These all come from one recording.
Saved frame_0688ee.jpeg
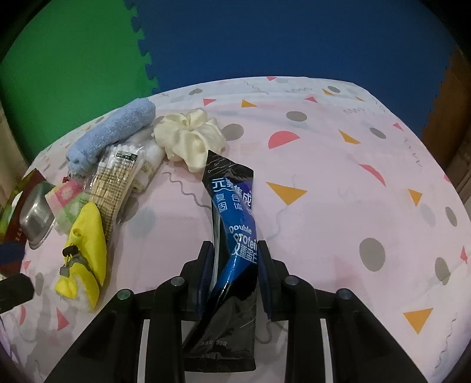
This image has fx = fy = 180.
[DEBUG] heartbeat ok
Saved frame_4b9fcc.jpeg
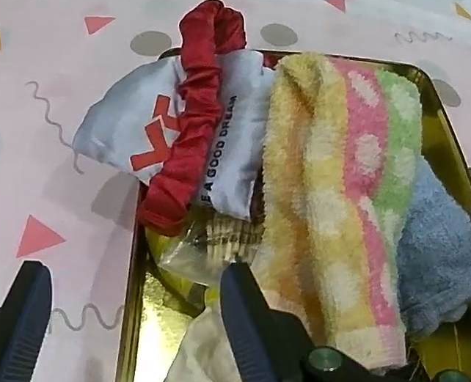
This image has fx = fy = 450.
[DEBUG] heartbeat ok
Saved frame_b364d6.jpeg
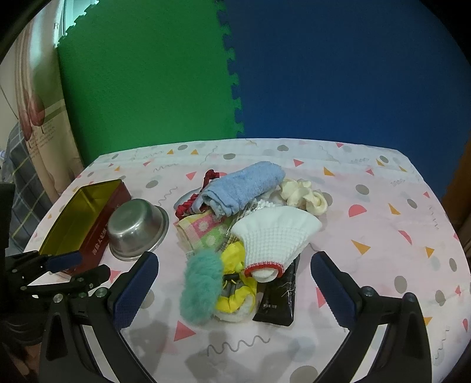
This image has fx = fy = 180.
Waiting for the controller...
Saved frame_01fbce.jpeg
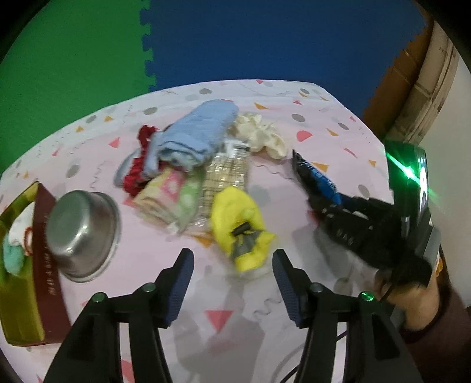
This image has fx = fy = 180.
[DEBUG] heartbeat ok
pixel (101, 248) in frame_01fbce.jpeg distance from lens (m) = 0.161
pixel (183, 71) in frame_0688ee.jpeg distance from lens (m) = 0.346
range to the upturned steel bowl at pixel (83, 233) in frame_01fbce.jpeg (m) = 0.142
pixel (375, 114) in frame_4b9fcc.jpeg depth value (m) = 0.172
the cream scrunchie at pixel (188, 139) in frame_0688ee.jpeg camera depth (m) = 0.163
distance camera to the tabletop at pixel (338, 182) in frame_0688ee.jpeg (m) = 0.156
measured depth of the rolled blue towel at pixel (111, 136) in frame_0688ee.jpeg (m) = 0.142
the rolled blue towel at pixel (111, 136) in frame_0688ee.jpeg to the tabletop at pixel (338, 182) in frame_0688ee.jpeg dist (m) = 0.228
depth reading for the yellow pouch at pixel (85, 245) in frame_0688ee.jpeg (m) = 0.104
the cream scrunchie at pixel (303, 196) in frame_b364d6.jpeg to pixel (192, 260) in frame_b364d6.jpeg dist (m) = 0.171
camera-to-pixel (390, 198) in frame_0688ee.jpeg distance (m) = 0.137
